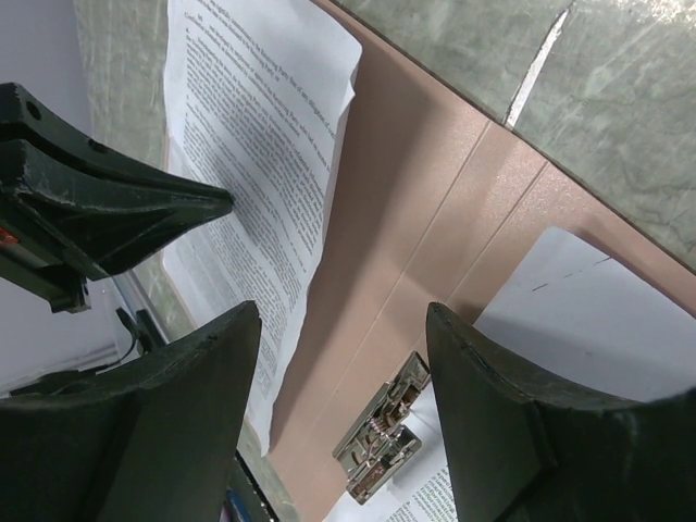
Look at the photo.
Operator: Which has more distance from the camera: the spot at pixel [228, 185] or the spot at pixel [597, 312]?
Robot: My answer is the spot at pixel [228, 185].
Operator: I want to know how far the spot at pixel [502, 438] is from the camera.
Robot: I'd estimate 6.9 cm.
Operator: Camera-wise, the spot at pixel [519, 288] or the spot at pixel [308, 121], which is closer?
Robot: Looks like the spot at pixel [519, 288].
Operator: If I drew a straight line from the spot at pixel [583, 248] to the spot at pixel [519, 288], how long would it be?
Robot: I'd say 2.4 cm.
